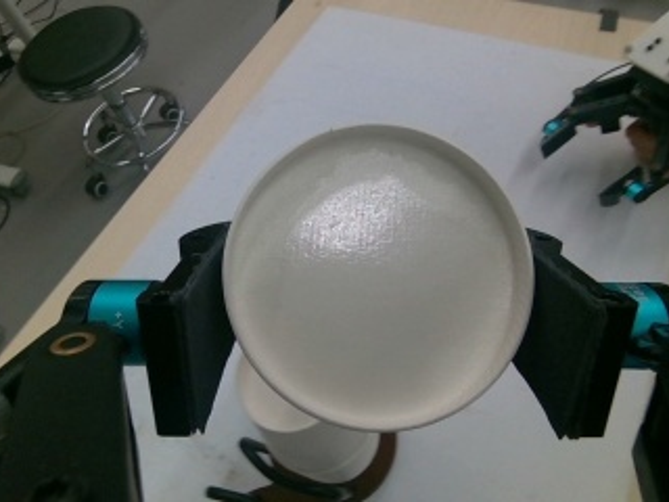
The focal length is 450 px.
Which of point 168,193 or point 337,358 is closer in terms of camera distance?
point 337,358

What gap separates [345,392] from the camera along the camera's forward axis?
85 mm

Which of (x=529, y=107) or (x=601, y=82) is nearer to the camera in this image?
(x=601, y=82)

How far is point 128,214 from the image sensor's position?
21.01 inches

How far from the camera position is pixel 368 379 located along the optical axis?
85 mm

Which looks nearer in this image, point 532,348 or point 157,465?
point 532,348

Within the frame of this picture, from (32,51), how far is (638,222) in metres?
1.31

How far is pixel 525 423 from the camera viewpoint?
37.0 cm

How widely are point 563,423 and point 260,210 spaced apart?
6.9 centimetres

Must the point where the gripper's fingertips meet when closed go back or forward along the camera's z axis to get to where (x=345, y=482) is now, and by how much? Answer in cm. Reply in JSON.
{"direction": "forward", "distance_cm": 23.1}

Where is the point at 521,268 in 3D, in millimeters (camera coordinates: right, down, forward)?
(36, 3, 88)

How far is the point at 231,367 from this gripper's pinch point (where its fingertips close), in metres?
0.34

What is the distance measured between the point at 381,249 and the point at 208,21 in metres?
1.98

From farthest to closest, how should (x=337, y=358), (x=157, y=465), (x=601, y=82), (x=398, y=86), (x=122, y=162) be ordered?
(x=122, y=162)
(x=398, y=86)
(x=601, y=82)
(x=157, y=465)
(x=337, y=358)

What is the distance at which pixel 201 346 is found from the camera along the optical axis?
82 mm

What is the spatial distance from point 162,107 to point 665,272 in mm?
1501

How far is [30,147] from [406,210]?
1.87m

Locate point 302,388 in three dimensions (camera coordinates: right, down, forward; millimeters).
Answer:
(-6, 26, 85)

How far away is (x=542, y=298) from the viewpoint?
8.9 centimetres

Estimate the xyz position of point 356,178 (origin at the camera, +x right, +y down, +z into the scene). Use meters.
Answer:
(0.004, -0.015, 0.092)

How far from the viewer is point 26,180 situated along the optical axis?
4.845 ft

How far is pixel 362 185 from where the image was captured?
9.2cm

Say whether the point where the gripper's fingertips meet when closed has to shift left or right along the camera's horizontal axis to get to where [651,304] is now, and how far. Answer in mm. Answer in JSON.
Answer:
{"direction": "right", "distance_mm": 48}

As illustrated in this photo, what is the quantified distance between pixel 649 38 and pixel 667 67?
2.9cm

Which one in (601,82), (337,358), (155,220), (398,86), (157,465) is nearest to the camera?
(337,358)

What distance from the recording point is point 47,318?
0.47 meters

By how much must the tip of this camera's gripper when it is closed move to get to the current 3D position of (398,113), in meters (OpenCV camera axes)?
(0.070, -0.174, 0.444)
